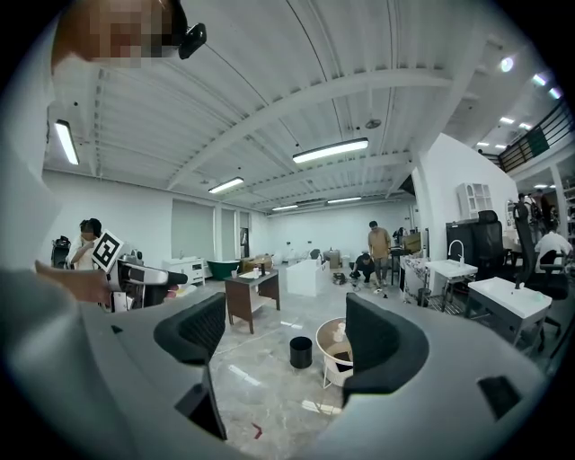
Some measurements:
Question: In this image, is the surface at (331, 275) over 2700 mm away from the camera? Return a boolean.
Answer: true

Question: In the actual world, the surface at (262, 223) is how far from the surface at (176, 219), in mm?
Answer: 4305 mm

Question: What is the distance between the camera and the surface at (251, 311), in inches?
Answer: 63.5 in

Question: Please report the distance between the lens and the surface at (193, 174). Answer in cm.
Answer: 284.2 cm

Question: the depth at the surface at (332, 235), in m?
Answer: 5.865 m

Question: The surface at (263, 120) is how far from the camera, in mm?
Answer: 1400 mm

